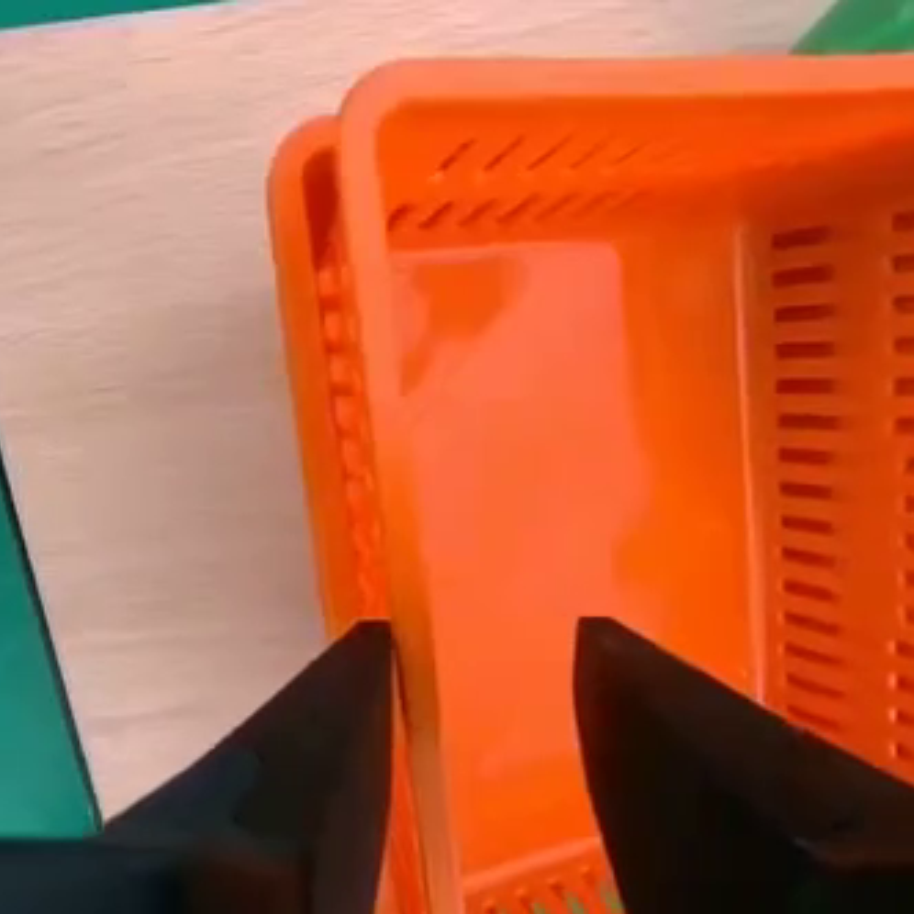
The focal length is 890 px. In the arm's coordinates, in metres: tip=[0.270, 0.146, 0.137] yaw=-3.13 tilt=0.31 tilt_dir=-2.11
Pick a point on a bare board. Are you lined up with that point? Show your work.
Bare board: pixel (130, 362)
Where the gripper would land: (351, 519)
Offset right in the image: about -0.055 m
Offset up in the image: about 0.041 m
Image right, in the arm's axes = (cos(yaw), sin(yaw)) = (cos(-3.13), sin(-3.13)) = (-1.000, -0.012)
Image up, in the arm's axes = (-sin(yaw), cos(yaw)) = (0.012, -1.000)
Move = offset right * image right + offset up * image up = -0.055 * (-1.000, -0.012) + 0.041 * (0.012, -1.000) = (0.055, -0.040) m
Target = tip + move = (0.270, 0.146) + (0.055, -0.040) = (0.325, 0.106) m
Length of the move = sqrt(0.055^2 + (-0.040)^2) = 0.068 m
Lined up (within 0.02 m)? 0.068 >= 0.02, so no
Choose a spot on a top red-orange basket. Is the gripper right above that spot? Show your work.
Top red-orange basket: pixel (722, 414)
Where the gripper would land: (351, 519)
Offset right in the image: about 0.078 m
Offset up in the image: about 0.029 m
Image right, in the arm's axes = (cos(yaw), sin(yaw)) = (cos(-3.13), sin(-3.13)) = (-1.000, -0.012)
Image up, in the arm's axes = (-sin(yaw), cos(yaw)) = (0.012, -1.000)
Move = offset right * image right + offset up * image up = 0.078 * (-1.000, -0.012) + 0.029 * (0.012, -1.000) = (-0.078, -0.030) m
Target = tip + move = (0.270, 0.146) + (-0.078, -0.030) = (0.192, 0.116) m
Length of the move = sqrt((-0.078)^2 + (-0.030)^2) = 0.084 m
Lined up (within 0.02 m)? 0.084 >= 0.02, so no
